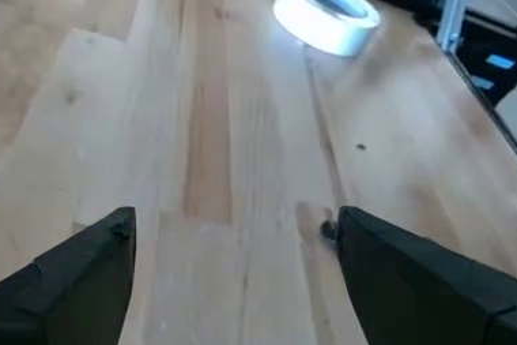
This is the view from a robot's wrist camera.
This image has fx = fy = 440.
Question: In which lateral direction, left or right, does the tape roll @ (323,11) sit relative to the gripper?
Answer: Pretty sure it's right.

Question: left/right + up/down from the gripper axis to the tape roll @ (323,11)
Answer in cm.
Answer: Move 11.2 cm to the right and 3.5 cm up.

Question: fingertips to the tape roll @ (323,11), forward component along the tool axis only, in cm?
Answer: About 37.9 cm.

